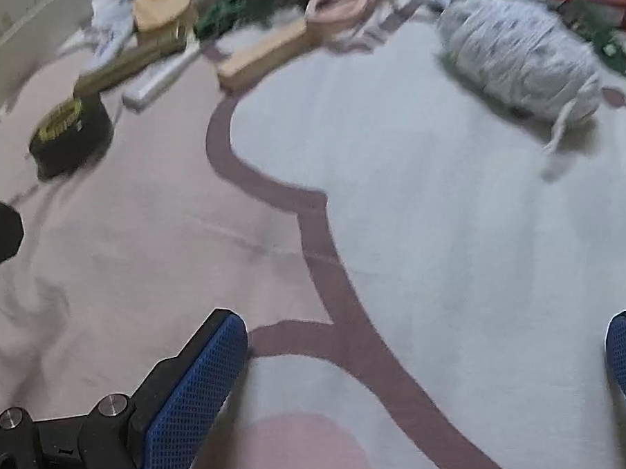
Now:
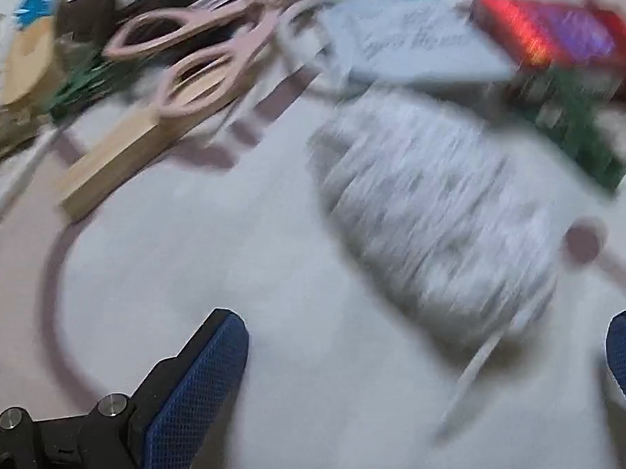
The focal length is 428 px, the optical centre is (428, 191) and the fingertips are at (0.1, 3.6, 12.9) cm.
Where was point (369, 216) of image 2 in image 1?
[487, 45]
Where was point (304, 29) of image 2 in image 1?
out of view
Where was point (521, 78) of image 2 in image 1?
[558, 3]
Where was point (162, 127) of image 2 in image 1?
[312, 31]
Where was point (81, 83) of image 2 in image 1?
[224, 12]
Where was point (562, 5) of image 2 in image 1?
out of view
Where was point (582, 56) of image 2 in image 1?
out of view
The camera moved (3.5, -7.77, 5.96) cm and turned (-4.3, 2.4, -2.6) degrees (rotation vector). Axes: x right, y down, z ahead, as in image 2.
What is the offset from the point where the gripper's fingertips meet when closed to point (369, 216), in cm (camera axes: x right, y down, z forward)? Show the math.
Match in image 1: (487, 45)
Lens distortion: small
Without the rotation = (487, 45) rotated by (4.3, -2.4, 2.6) degrees = (478, 12)
Disparity in y = 12 - 216 = -204 px
Pixels from centre = 12 - 191 = -179 px
Depth = (focal length * move down - pixels from centre * move ahead) / disparity = (428 * (-7.77) - (-179) * 5.96) / (-204) = (-3325.56 - (-1066.84)) / (-204) = -2258.72 / (-204) = 11.1 cm
Right of the camera = (x - centre x) * depth / focal length = (369 - 428) * 11.1 / 428 = -1.5 cm
Down from the camera = (y - centre y) * depth / focal length = (216 - 191) * 11.1 / 428 = 0.6 cm
Offset = (right, down, depth) - fingertips = (-1.5, 0.6, 11.1) - (0.1, 3.6, 12.9) = (-1.6, -3.0, -1.8) cm
Between the fingers? no
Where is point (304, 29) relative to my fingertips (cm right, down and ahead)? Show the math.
Match in image 1: out of view, so can't triangulate
Estimated depth: about 17.7 cm
Right of the camera: about -5.6 cm
Down from the camera: about -7.3 cm
Offset = (right, down, depth) - fingertips = (-5.6, -7.3, 17.7) - (0.1, 3.6, 12.9) = (-5.7, -10.9, 4.8) cm
Between the fingers? no
